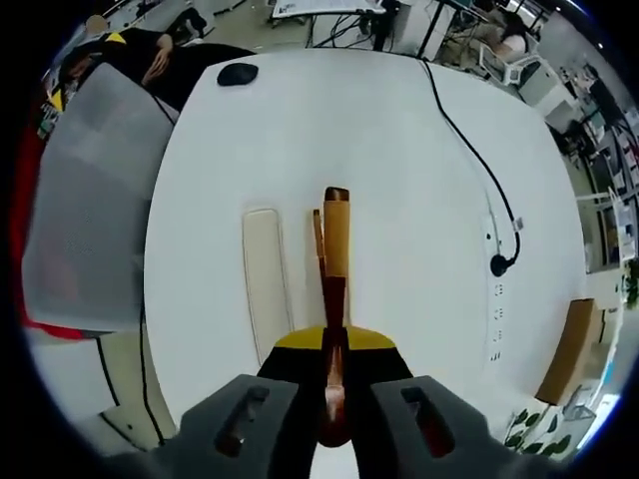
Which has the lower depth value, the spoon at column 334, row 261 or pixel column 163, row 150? spoon at column 334, row 261
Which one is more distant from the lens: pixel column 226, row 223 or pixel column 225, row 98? pixel column 225, row 98
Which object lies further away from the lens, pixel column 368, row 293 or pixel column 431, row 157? pixel column 431, row 157
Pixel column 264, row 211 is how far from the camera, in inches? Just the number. 11.0
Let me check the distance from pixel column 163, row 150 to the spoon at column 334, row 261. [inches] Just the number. 17.6
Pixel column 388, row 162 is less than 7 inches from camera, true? no
